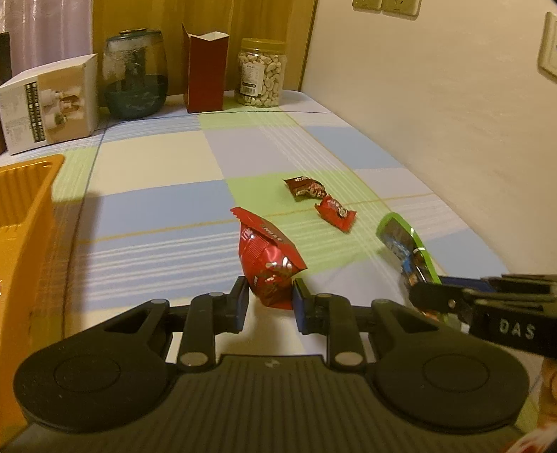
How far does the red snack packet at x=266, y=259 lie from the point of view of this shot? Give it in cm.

13.2 cm

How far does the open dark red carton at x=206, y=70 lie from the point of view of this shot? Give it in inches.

15.2 in

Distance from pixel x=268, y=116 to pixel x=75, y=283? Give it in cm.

41.1 cm

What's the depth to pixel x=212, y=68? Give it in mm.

387 mm

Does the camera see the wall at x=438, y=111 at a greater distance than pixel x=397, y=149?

no

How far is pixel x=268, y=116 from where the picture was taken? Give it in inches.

18.0 in

